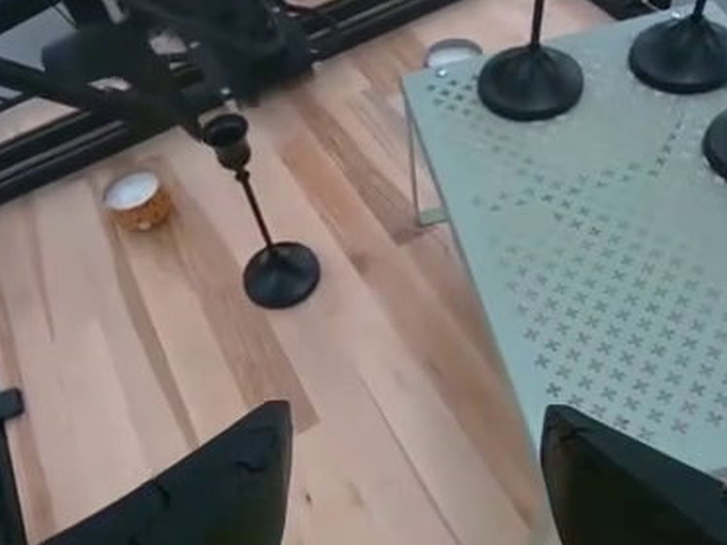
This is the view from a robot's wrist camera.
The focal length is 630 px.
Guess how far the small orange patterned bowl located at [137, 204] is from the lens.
Roughly 23.5 in.
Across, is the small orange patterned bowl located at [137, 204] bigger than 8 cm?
no
